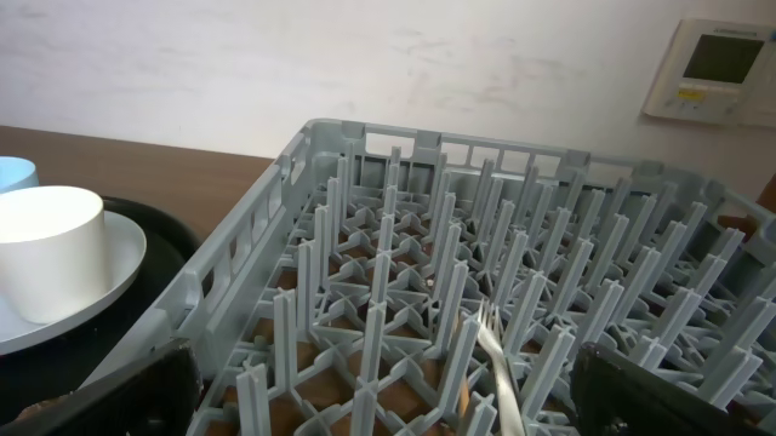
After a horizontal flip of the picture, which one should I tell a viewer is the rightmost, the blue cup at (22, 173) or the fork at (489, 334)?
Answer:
the blue cup
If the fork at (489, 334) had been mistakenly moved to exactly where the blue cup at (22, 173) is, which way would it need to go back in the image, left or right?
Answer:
right
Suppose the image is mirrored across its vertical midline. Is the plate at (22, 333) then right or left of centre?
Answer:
right
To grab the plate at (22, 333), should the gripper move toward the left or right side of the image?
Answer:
left
